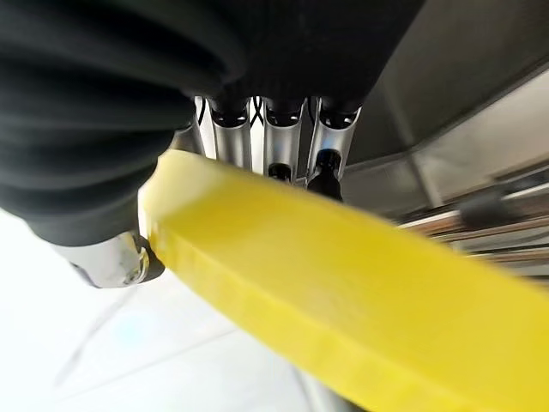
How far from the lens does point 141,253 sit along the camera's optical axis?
0.084 metres

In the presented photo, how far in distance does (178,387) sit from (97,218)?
0.417 meters

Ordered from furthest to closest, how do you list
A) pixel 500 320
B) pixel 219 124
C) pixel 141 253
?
pixel 219 124 > pixel 141 253 > pixel 500 320

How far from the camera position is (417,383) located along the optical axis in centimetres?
5.9

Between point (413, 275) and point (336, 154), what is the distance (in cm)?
7.6

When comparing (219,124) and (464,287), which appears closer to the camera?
(464,287)

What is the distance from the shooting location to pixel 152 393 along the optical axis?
1.270 feet

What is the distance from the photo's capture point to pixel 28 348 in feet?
1.211

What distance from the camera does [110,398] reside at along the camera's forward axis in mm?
378

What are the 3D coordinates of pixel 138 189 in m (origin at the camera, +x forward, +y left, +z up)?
(0.064, 0.029, 0.007)

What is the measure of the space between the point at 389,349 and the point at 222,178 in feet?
0.206

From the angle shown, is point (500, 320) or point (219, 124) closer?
point (500, 320)

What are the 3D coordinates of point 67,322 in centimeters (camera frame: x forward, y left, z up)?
(38.1, 27.0, -14.3)

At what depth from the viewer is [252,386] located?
40.8cm

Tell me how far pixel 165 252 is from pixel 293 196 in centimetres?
4.3

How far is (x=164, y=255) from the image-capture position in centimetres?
8.4

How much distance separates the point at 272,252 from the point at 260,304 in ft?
0.044

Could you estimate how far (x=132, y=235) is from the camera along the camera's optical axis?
7.6cm

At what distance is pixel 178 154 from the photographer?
0.097 m

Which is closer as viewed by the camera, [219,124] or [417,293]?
[417,293]

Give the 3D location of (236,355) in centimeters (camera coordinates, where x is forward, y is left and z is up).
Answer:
(41.0, 3.7, -20.4)

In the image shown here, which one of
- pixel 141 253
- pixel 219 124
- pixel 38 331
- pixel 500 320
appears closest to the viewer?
pixel 500 320
